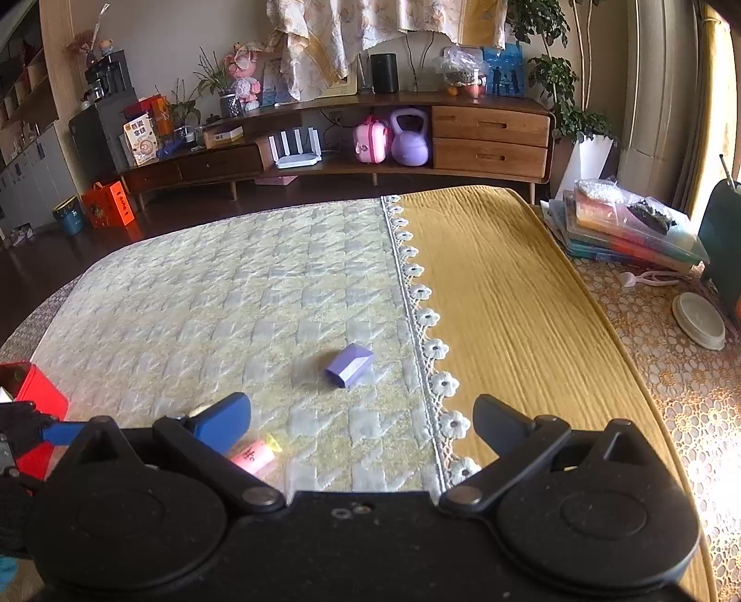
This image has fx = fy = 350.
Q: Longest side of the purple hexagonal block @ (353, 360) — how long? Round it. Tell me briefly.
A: 4 cm, roughly.
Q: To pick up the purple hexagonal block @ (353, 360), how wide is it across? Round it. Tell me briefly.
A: Roughly 2 cm.
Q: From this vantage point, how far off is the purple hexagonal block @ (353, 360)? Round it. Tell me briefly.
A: Around 25 cm.
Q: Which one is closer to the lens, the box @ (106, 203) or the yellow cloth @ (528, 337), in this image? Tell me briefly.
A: The closer one is the yellow cloth.
